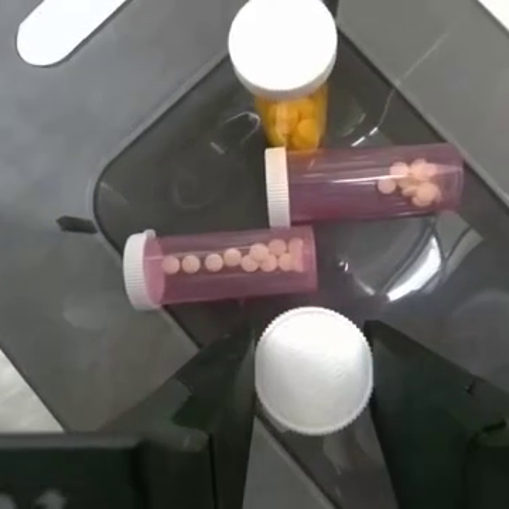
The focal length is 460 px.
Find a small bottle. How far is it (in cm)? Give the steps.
Location: (337, 184)
Edge pixels: (268, 188), (461, 183)
Size in the image = sqrt((461 - 268)^2 + (188 - 183)^2) = 193 px
Actual size ≈ 6.2 cm
Depth = focal length * actual size / size in the image = 460 * 6.2 / 193 = 14.8 cm
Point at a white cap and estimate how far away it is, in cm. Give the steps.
Location: (314, 358)
Edge pixels: (313, 307), (313, 434)
Size in the image = 434 - 307 = 127 px
Actual size ≈ 2.6 cm
Depth = focal length * actual size / size in the image = 460 * 2.6 / 127 = 9.4 cm
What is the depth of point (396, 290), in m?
0.183
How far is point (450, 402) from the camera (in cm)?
6.7
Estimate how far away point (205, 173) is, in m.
0.190
